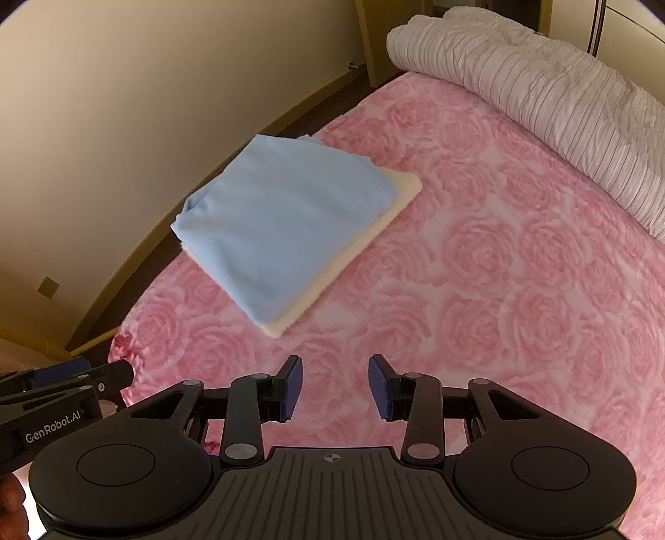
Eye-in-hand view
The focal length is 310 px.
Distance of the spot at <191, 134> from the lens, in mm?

1053 mm

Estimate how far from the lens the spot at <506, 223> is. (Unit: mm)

409 mm

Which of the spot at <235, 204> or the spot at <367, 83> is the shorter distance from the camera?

the spot at <235, 204>

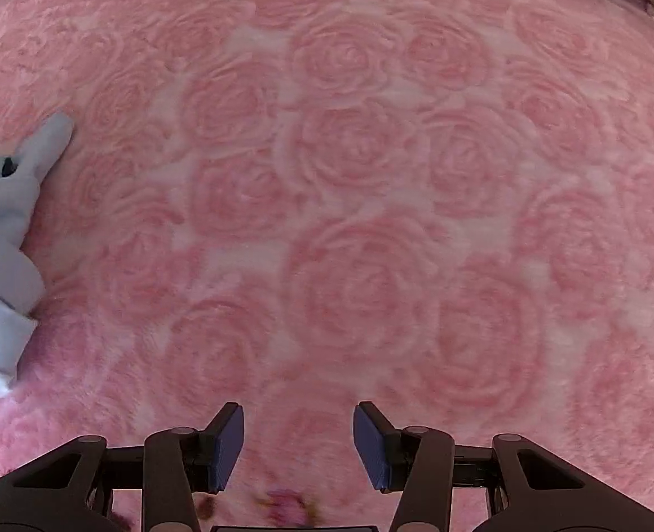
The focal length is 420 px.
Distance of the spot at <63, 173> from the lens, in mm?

401 mm

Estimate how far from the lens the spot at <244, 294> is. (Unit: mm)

317 mm

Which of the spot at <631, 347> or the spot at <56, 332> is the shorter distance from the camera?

the spot at <631, 347>

